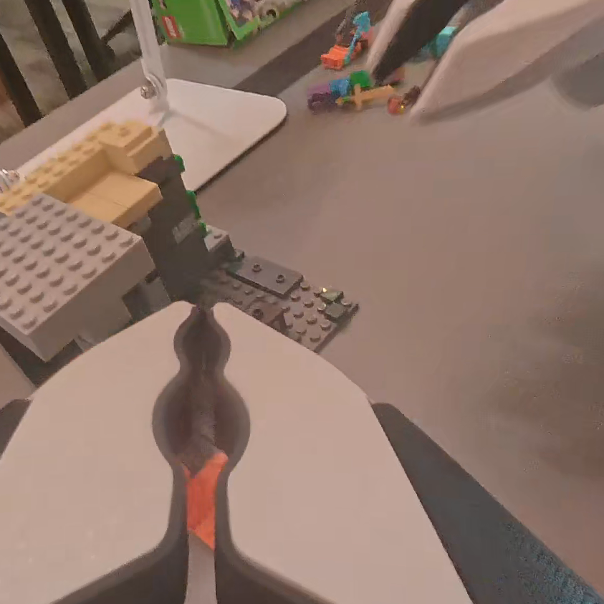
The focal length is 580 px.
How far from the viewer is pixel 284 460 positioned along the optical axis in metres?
0.083

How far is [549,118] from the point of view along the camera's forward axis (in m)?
0.362

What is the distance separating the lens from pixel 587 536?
19.4cm

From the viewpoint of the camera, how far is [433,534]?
7.5 centimetres

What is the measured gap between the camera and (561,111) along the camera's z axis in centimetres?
36.5

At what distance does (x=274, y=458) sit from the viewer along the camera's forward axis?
8.3 centimetres

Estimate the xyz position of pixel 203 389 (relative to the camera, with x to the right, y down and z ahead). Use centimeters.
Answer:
(-4.6, 4.0, 24.8)

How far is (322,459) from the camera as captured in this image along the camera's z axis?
0.276 ft

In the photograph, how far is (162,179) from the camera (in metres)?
0.244

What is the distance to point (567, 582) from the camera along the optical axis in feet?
0.235

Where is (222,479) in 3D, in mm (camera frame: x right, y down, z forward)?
(-12, 27, 82)
